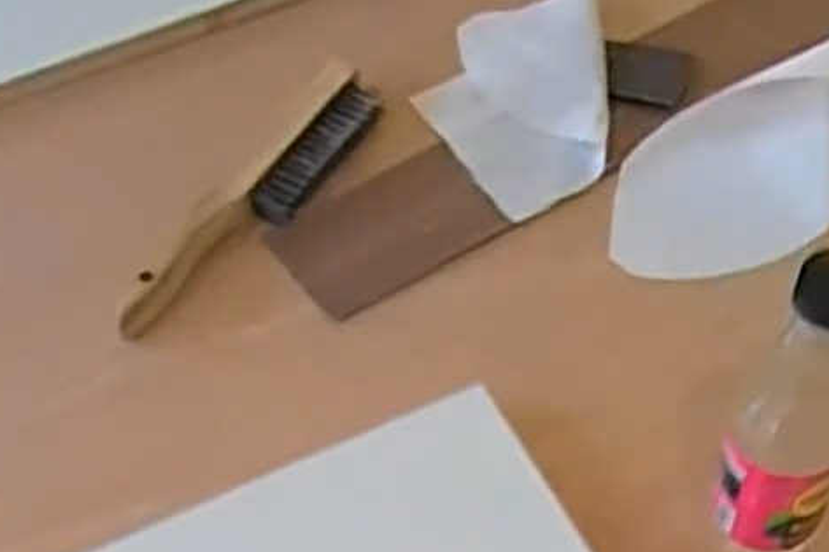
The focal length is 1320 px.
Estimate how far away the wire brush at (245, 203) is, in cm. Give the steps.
Edges: (364, 84), (127, 340)
Physical size parallel to the image plane ≈ 21.4 cm
Size in the image = √((364 - 127)² + (340 - 84)²) = 349 px
Depth = focal length × physical size / size in the image = 1320 × 21.4 / 349 = 80.9 cm
